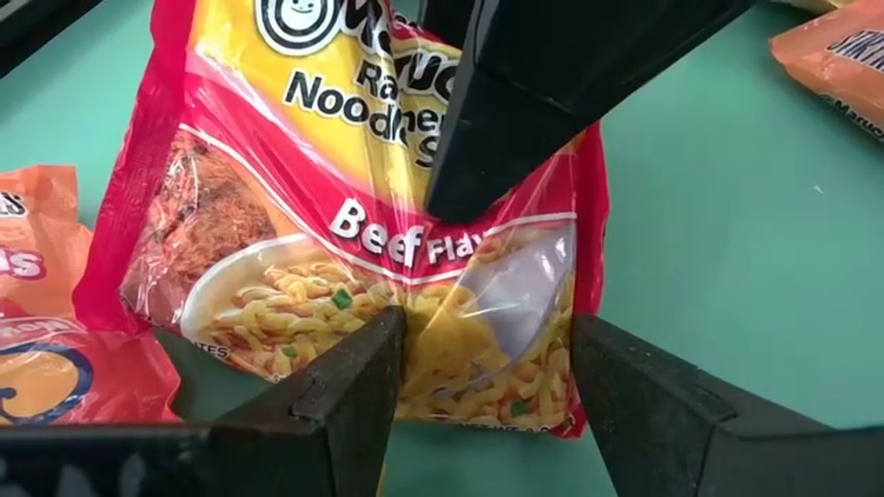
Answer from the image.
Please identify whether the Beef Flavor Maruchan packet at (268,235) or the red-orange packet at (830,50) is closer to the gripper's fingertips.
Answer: the Beef Flavor Maruchan packet
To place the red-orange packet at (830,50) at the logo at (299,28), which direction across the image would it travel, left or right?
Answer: left
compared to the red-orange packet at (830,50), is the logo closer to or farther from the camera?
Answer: closer
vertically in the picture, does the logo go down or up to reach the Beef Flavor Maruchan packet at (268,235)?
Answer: down
